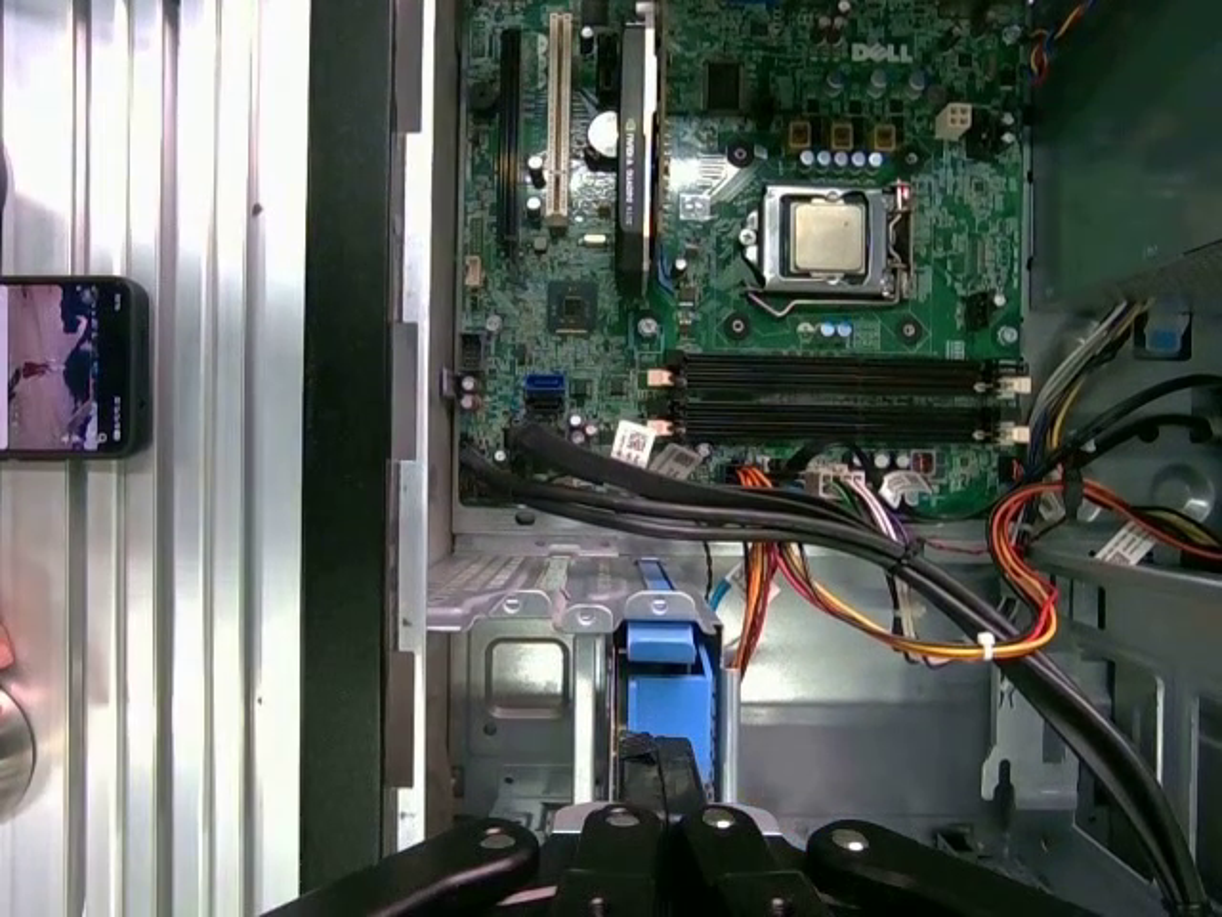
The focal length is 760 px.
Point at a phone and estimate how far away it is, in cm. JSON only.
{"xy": [73, 333], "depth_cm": 32.5}
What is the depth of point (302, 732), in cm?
16.7
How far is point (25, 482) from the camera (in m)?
0.338
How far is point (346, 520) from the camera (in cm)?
16.7
